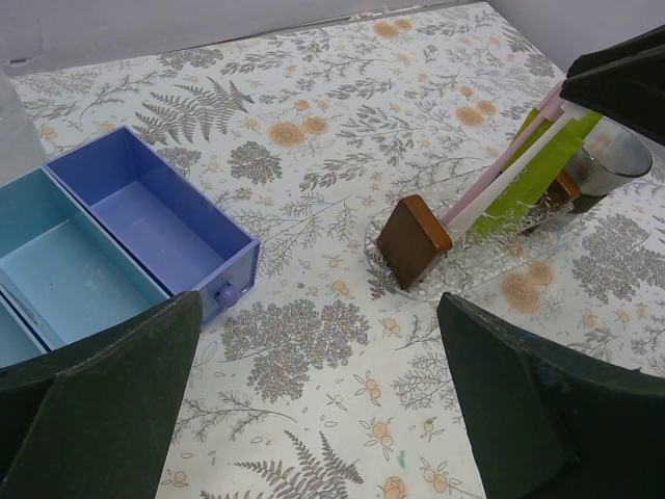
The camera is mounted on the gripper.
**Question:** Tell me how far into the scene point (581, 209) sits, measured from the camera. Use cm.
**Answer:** 43.5 centimetres

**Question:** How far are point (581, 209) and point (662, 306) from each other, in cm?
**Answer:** 15.0 centimetres

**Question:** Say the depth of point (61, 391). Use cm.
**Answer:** 7.1 centimetres

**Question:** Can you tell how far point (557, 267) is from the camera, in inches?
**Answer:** 17.9 inches

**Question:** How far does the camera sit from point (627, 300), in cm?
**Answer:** 44.8 centimetres

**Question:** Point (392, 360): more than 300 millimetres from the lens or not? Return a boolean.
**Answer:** true

